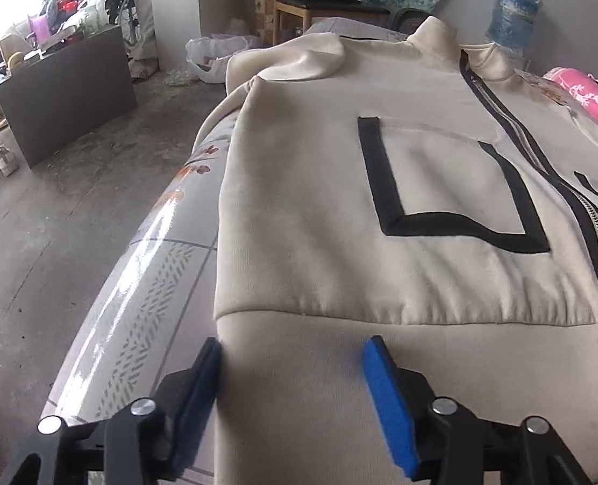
Comparing the surface at (277, 182) with the surface at (49, 246), the object at greater depth is the surface at (49, 246).
The depth of the surface at (276, 184) is 17 centimeters.
From the look of it, the surface at (535, 409) is 10 centimeters from the camera.
The direct distance between the surface at (331, 202) and the surface at (276, 184) works out to 3 centimeters.
The distance from the camera to the surface at (331, 202) is 17 centimeters.
The nearer to the camera, of the surface at (326, 323) and the surface at (287, 102), is the surface at (326, 323).
